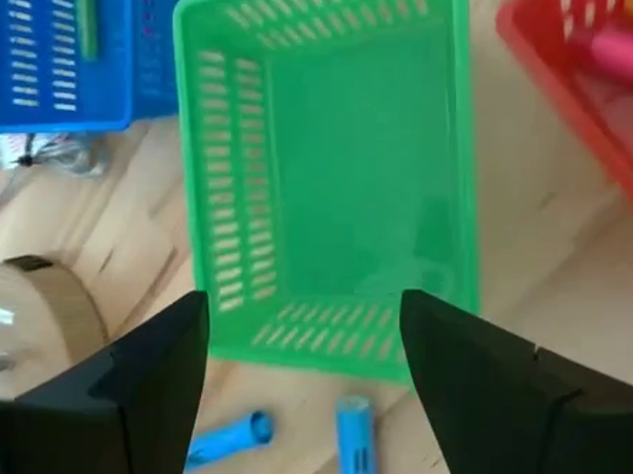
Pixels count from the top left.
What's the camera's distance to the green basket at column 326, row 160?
0.224 m
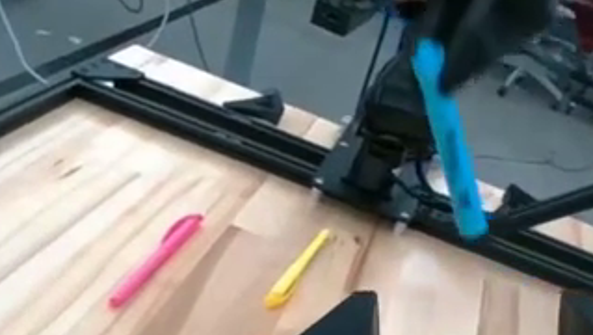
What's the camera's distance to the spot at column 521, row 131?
3.224 m
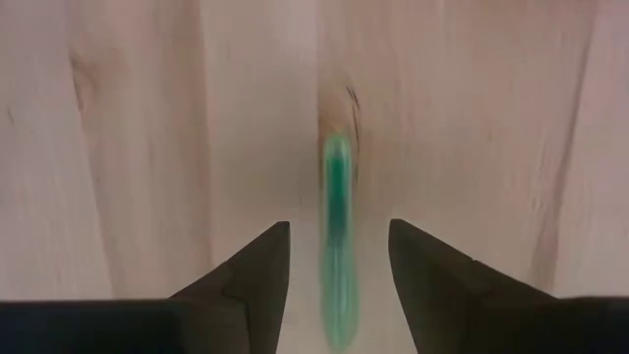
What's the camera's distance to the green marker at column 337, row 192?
0.122 m
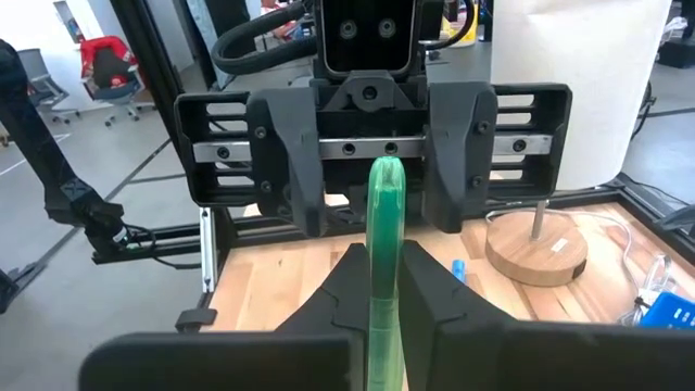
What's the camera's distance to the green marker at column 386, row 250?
0.097 m
